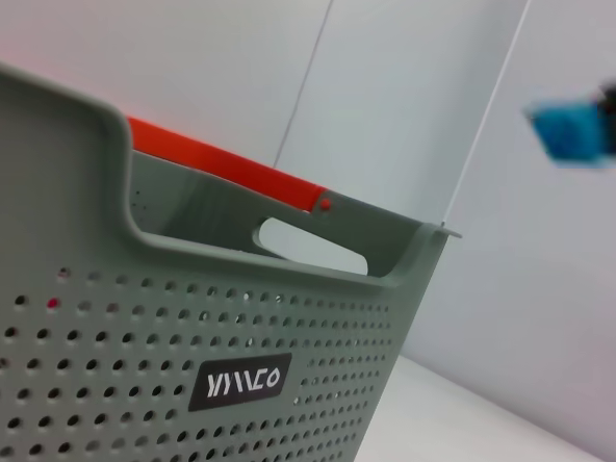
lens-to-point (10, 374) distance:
7.6 in.
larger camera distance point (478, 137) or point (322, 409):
Point (478, 137).
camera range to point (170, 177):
20.1 in.
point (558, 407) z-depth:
32.7 in.
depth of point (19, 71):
6.4 in.
